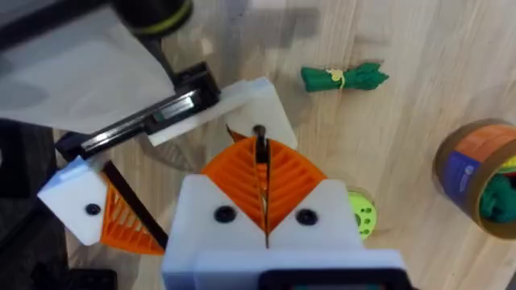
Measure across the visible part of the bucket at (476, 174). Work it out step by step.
Physical size ≈ 13.5 cm
Edge pixels: (474, 122), (474, 221)
Apparent size = 221 − 122 = 99 px
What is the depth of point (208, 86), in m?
0.18
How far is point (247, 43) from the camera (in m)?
0.35
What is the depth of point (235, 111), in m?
0.20
